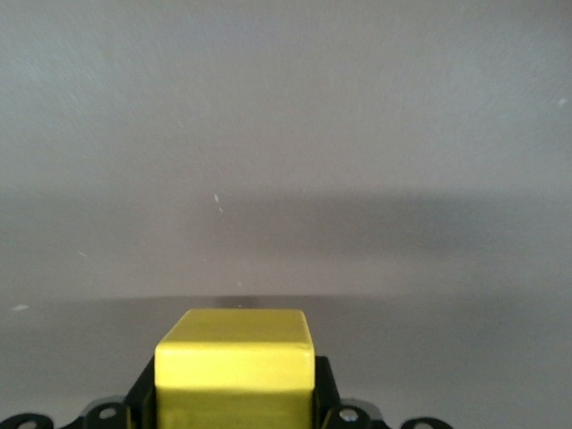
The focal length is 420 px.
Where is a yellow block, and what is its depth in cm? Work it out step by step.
Location: (236, 355)
Edge pixels: (156, 396), (312, 396)
Apparent span = 312 - 156 = 156 px
Real span ≈ 5.0 cm
Distance = focal length · real span / apparent span = 420 · 5.0 / 156 = 13.5 cm
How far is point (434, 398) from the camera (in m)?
0.224
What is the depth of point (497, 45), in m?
0.189
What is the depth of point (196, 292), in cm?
20.4
